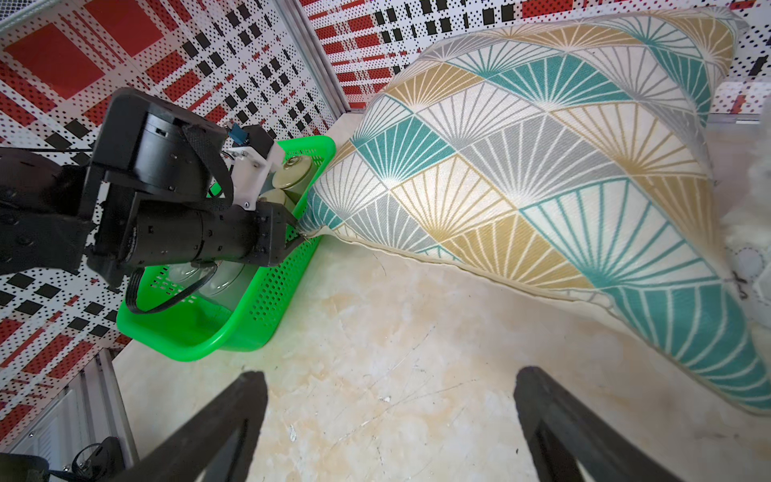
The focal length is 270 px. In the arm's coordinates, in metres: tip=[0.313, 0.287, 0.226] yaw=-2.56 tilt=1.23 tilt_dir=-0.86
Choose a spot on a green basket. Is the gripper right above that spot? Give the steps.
Green basket: pixel (253, 322)
Going straight down, the gripper lands at: (467, 460)
Offset right in the picture ~ -0.236 m
Offset up in the picture ~ 0.131 m
Picture right, in the arm's axes = (cos(yaw), sin(yaw)) = (cos(-2.56), sin(-2.56)) = (-0.836, -0.549)
Picture up, in the arm's axes = (-sin(yaw), cos(yaw)) = (0.549, -0.836)
Move = offset right * picture right + offset up * picture up = -0.236 * (-0.836, -0.549) + 0.131 * (0.549, -0.836) = (0.269, 0.020) m
New position = tip + move = (0.313, 0.287) + (0.269, 0.020) = (0.582, 0.307) m
Length of the move = sqrt(0.269**2 + 0.020**2) = 0.270 m
Lined up (within 0.02 m)? 0.270 >= 0.02, so no
